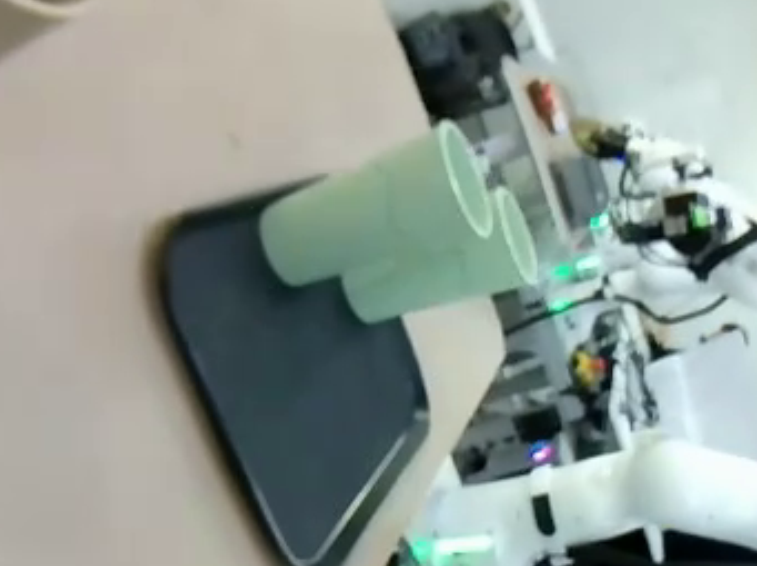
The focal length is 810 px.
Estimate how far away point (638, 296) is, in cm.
248.9
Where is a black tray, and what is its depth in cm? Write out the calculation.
Pixel: (311, 393)
Endpoints: (233, 201), (368, 521)
Span in the image = √((368 - 233)² + (521 - 201)²) = 347 px
Physical span ≈ 26.1 cm
Depth = focal length · physical span / span in the image = 810 · 26.1 / 347 = 60.9 cm
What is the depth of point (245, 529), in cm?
48.3
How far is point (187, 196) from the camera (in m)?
0.516
